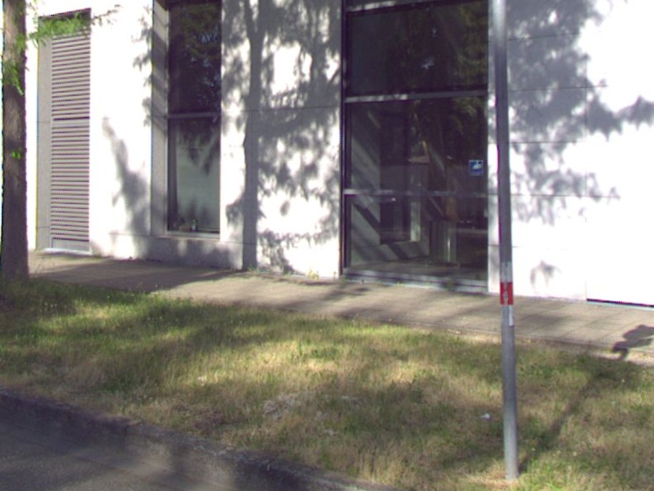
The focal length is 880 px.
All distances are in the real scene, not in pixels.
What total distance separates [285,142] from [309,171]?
1.89 feet

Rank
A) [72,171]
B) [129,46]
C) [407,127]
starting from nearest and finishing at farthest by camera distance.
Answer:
1. [129,46]
2. [72,171]
3. [407,127]

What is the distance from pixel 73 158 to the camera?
49.8 feet

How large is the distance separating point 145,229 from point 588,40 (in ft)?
24.2

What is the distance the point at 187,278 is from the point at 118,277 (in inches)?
39.3

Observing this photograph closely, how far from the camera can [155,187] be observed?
1393 cm

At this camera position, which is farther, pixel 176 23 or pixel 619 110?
pixel 176 23

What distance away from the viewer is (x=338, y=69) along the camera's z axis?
11740 mm

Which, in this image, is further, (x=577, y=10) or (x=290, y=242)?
(x=290, y=242)

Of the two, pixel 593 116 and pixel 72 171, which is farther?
pixel 72 171

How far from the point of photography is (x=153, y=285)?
11.0 meters

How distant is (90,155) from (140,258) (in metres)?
2.05

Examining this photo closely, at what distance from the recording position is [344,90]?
1181 centimetres

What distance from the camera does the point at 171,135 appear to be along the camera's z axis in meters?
14.1

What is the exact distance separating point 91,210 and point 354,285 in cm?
572

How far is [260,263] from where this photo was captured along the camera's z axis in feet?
41.5

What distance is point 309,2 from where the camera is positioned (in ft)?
39.1

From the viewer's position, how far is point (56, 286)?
10.4m

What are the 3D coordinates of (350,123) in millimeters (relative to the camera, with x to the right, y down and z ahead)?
(318, -1629, 12034)

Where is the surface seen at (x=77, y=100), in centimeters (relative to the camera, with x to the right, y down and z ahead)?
(-446, -250, 1514)

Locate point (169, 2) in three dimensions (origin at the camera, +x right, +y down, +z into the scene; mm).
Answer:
(-2565, -3862, 13869)

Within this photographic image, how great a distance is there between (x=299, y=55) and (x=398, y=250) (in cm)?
496

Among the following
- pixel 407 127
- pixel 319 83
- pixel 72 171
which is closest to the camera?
pixel 319 83
